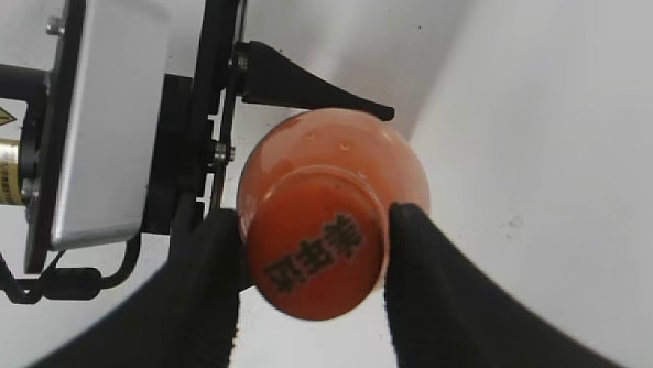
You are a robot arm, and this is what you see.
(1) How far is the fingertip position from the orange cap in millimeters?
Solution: 8 mm
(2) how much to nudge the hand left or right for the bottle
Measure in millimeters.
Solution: right: 2 mm
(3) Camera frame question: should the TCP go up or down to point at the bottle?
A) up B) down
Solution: A)
